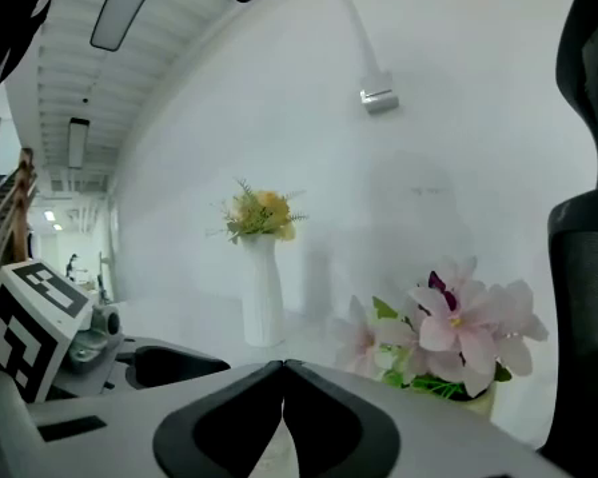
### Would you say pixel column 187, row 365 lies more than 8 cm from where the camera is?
yes

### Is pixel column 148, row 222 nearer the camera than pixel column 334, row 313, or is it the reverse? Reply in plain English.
Pixel column 334, row 313.

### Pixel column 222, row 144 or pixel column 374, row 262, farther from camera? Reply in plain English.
Probably pixel column 222, row 144.

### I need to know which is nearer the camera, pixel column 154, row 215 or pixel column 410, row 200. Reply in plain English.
That would be pixel column 410, row 200.

